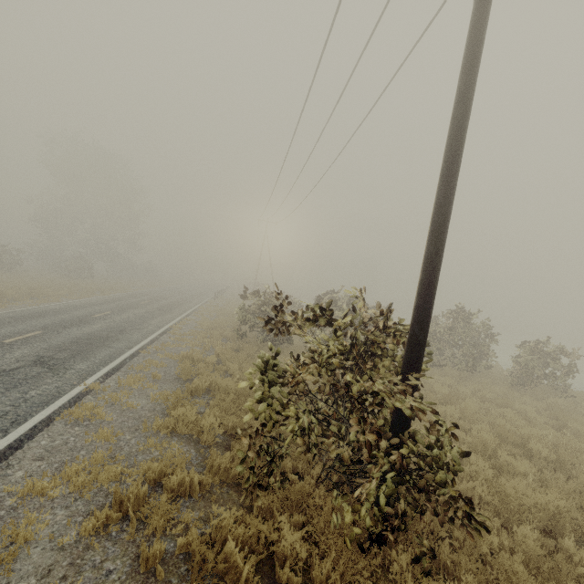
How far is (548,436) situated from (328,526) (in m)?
8.23

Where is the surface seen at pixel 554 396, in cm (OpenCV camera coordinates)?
(1195, 476, 1330)

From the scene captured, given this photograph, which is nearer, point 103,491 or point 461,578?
point 461,578

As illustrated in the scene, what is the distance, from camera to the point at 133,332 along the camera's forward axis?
13.5 metres

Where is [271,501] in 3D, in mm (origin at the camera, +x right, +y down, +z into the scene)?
(-329, 3359, 4684)

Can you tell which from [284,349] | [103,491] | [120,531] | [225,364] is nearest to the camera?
[120,531]

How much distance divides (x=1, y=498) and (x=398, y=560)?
5.50 meters

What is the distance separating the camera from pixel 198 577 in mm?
3371

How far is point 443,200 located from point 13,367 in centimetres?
1082

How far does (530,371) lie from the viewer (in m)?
13.5

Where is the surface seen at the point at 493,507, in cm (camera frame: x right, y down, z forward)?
(374, 402, 543)

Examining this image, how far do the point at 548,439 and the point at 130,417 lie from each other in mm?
11004

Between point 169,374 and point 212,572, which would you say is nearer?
point 212,572

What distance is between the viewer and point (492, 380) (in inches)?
544

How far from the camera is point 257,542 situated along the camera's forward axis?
425cm

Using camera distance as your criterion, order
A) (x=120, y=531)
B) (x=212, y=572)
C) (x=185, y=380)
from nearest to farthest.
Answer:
(x=212, y=572) → (x=120, y=531) → (x=185, y=380)

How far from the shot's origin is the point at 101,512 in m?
3.95

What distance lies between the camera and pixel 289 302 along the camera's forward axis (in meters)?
4.82

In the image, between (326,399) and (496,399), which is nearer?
(326,399)
